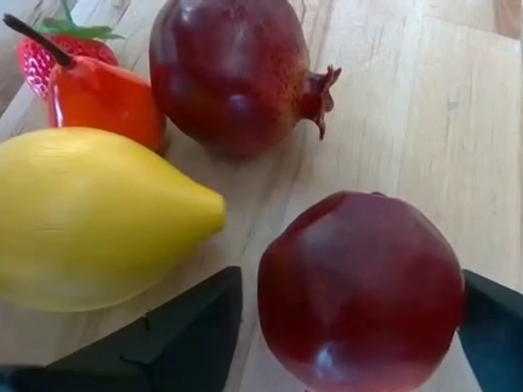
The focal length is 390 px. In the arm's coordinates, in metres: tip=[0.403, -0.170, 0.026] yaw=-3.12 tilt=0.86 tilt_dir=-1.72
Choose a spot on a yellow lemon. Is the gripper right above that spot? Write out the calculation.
Yellow lemon: at (77, 219)
Spot straight below the gripper: (344, 291)
Offset right in the picture ~ -0.068 m
Offset up in the picture ~ 0.008 m
Picture right, in the arm's axes = (cos(yaw), sin(yaw)) = (cos(-3.12), sin(-3.12)) = (-1.000, -0.022)
Picture up, in the arm's axes = (-sin(yaw), cos(yaw)) = (0.022, -1.000)
Move = offset right * picture right + offset up * picture up = -0.068 * (-1.000, -0.022) + 0.008 * (0.022, -1.000) = (0.068, -0.007) m
New position = tip + move = (0.403, -0.170) + (0.068, -0.007) = (0.471, -0.177) m
Distance to move = sqrt(0.068**2 + (-0.007)**2) = 0.068 m
Lined up (within 0.02 m)? 0.068 >= 0.02, so no
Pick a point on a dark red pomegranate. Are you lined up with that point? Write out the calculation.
Dark red pomegranate: at (361, 308)
Spot straight below the gripper: (344, 291)
Offset right in the picture ~ -0.005 m, ignoring height (the point only appears right of the landing spot because of the viewpoint)
Offset up in the picture ~ -0.013 m
Picture right, in the arm's axes = (cos(yaw), sin(yaw)) = (cos(-3.12), sin(-3.12)) = (-1.000, -0.022)
Picture up, in the arm's axes = (-sin(yaw), cos(yaw)) = (0.022, -1.000)
Move = offset right * picture right + offset up * picture up = -0.005 * (-1.000, -0.022) + (-0.013) * (0.022, -1.000) = (0.005, 0.013) m
New position = tip + move = (0.403, -0.170) + (0.005, 0.013) = (0.408, -0.157) m
Distance to move = sqrt(0.005**2 + 0.013**2) = 0.014 m
Lined up (within 0.02 m)? 0.014 < 0.02, so yes
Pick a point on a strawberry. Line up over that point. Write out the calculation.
Strawberry: at (37, 68)
Spot straight below the gripper: (344, 291)
Offset right in the picture ~ -0.099 m
Offset up in the picture ~ 0.066 m
Picture right, in the arm's axes = (cos(yaw), sin(yaw)) = (cos(-3.12), sin(-3.12)) = (-1.000, -0.022)
Picture up, in the arm's axes = (-sin(yaw), cos(yaw)) = (0.022, -1.000)
Move = offset right * picture right + offset up * picture up = -0.099 * (-1.000, -0.022) + 0.066 * (0.022, -1.000) = (0.100, -0.064) m
New position = tip + move = (0.403, -0.170) + (0.100, -0.064) = (0.503, -0.234) m
Distance to move = sqrt(0.100**2 + (-0.064)**2) = 0.119 m
Lined up before the move (within 0.02 m)? 0.119 >= 0.02, so no
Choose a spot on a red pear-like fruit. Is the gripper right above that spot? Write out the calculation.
Red pear-like fruit: at (106, 100)
Spot straight below the gripper: (344, 291)
Offset right in the picture ~ -0.070 m
Offset up in the picture ~ 0.046 m
Picture right, in the arm's axes = (cos(yaw), sin(yaw)) = (cos(-3.12), sin(-3.12)) = (-1.000, -0.022)
Picture up, in the arm's axes = (-sin(yaw), cos(yaw)) = (0.022, -1.000)
Move = offset right * picture right + offset up * picture up = -0.070 * (-1.000, -0.022) + 0.046 * (0.022, -1.000) = (0.071, -0.044) m
New position = tip + move = (0.403, -0.170) + (0.071, -0.044) = (0.474, -0.214) m
Distance to move = sqrt(0.071**2 + (-0.044)**2) = 0.084 m
Lined up (within 0.02 m)? 0.084 >= 0.02, so no
